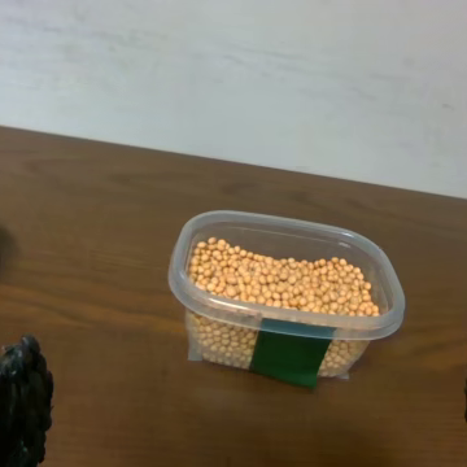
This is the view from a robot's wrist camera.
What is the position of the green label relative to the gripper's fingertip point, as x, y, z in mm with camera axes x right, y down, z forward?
(25, 48, 182)

